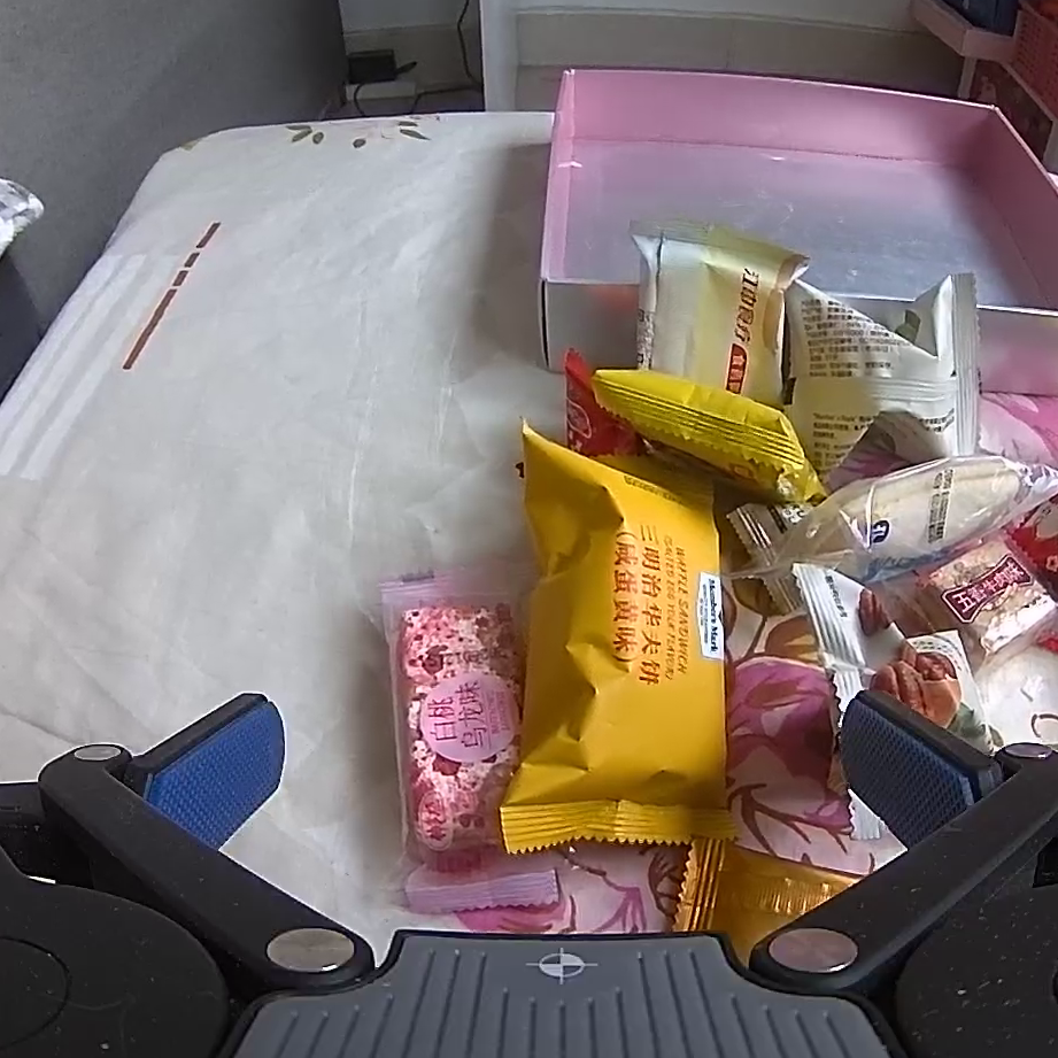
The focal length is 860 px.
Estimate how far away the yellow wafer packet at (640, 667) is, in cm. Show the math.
Actual size: about 5.2 cm
Opposite edges: (526, 661), (725, 673)
Apparent size = sqrt((725 - 526)^2 + (673 - 661)^2) = 199 px
Depth = focal length * actual size / apparent size = 860 * 5.2 / 199 = 22.5 cm
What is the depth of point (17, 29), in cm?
39.8
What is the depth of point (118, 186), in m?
0.56
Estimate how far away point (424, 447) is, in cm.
31.8
